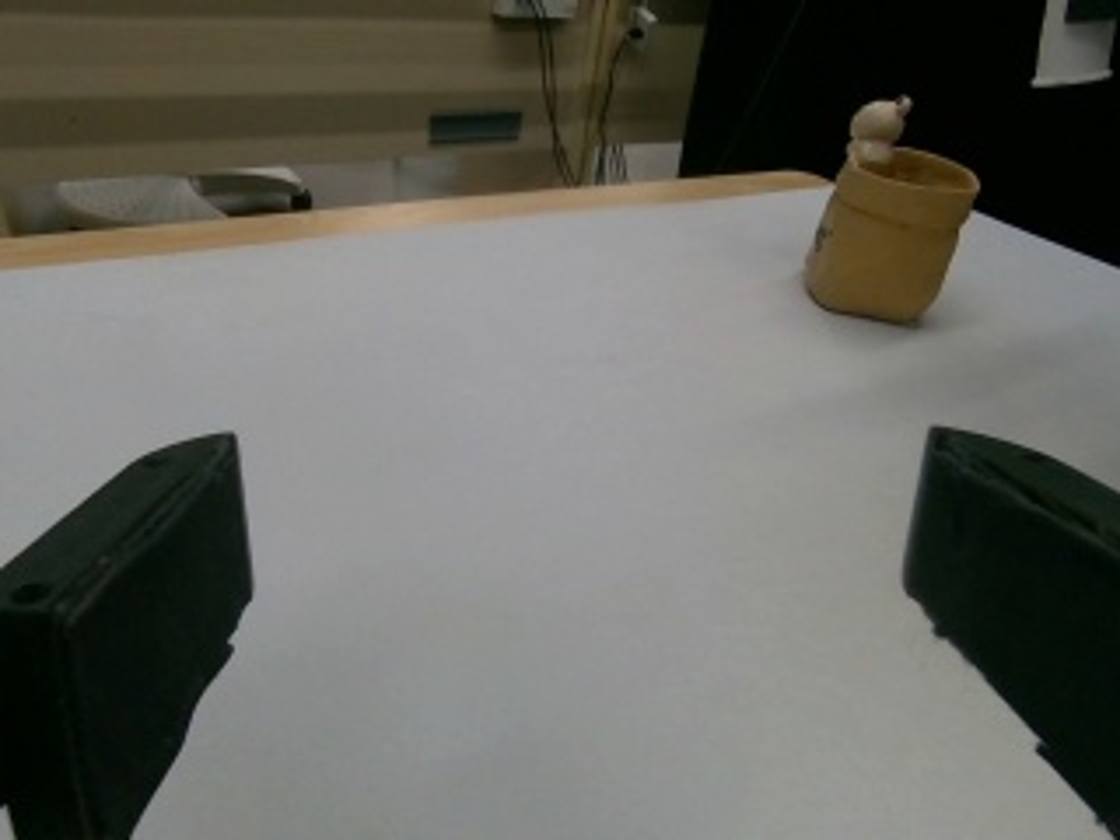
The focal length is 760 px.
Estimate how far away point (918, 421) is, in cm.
33.7
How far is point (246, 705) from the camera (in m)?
0.196
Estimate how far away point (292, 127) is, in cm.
138.3
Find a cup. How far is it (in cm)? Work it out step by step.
Pixel: (897, 208)
Opposite edges: (828, 211), (948, 257)
Size in the image = sqrt((948 - 828)^2 + (257 - 211)^2) = 129 px
Real size ≈ 6.5 cm
Depth = focal length * real size / size in the image = 760 * 6.5 / 129 = 38.3 cm
